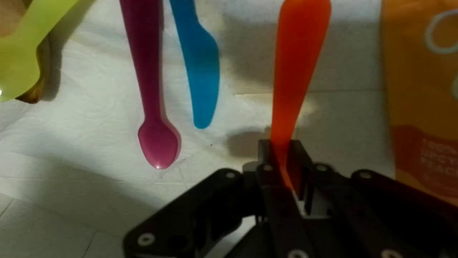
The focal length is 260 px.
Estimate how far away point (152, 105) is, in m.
0.20
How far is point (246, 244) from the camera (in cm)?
8.4
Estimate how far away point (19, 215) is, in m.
0.34
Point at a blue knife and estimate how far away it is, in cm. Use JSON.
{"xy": [206, 79], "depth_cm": 17.8}
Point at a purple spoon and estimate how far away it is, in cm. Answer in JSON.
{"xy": [159, 143], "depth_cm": 21.5}
